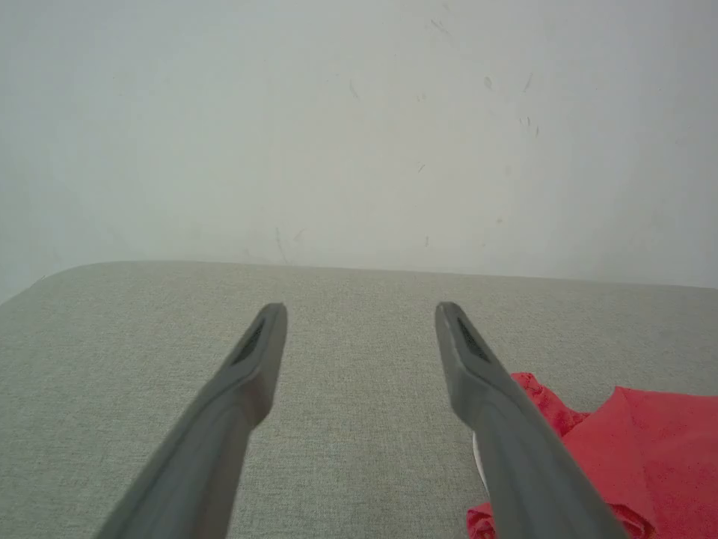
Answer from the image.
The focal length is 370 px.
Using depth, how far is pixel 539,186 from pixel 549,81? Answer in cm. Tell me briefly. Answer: The actual distance between pixel 539,186 and pixel 549,81 is close to 16.1 centimeters.
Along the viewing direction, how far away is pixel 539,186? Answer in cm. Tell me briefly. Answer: Looking through the camera, pixel 539,186 is about 62.0 centimeters away.
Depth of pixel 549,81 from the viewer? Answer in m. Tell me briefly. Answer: The range from the camera to pixel 549,81 is 0.552 meters.
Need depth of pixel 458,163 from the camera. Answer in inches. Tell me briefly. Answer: The camera is separated from pixel 458,163 by 23.8 inches.
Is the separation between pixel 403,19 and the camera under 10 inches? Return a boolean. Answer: false
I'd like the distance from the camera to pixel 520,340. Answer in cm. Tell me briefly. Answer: The estimated depth of pixel 520,340 from the camera is 34.7 centimeters.
